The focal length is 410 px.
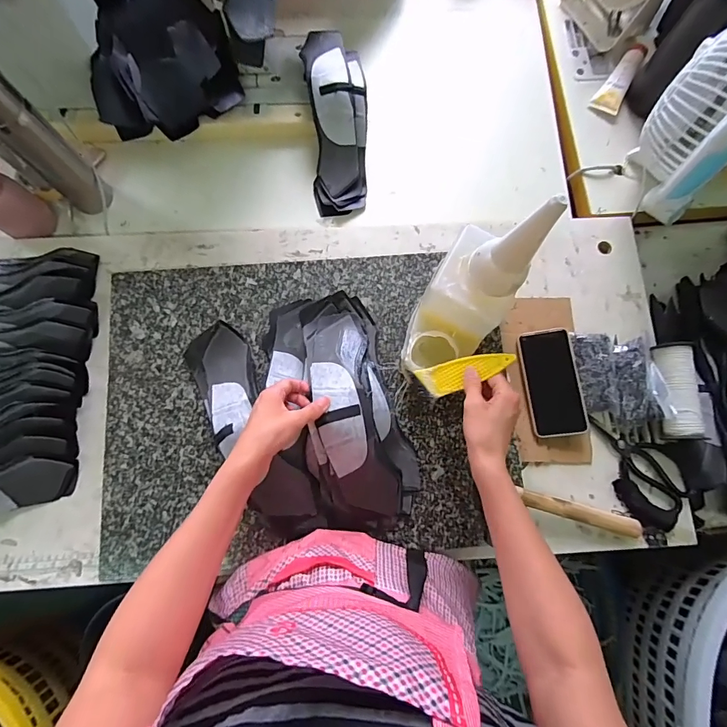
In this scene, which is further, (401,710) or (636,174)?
(636,174)

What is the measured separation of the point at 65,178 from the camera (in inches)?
25.06

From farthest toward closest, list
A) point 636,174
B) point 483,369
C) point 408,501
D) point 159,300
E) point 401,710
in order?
point 636,174 > point 159,300 > point 408,501 > point 483,369 > point 401,710

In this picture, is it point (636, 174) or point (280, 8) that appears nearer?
point (636, 174)

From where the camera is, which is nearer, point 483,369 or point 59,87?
point 483,369

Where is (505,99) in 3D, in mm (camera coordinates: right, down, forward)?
(279, -518, 794)

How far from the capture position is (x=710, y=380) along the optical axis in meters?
0.629

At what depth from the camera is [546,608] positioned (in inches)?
14.90

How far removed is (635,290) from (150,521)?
32.76 inches

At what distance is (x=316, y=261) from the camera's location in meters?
0.652

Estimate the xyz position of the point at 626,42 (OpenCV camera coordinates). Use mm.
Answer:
(504, -614, 776)

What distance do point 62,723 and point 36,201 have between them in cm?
70.8

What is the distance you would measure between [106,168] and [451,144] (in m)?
0.641

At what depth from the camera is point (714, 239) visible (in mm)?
721

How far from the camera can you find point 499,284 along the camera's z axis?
0.498 metres

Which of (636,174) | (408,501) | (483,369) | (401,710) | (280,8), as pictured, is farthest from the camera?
(280,8)

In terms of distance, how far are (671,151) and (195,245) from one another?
73.5 cm

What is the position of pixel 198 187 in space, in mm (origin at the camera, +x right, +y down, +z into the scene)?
(-303, -324, 745)

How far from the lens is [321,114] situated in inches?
26.60

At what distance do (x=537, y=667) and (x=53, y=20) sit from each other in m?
1.043

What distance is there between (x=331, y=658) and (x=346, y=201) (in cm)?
65.5

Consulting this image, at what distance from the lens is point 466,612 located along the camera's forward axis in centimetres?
51.2

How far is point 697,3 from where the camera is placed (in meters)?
0.608
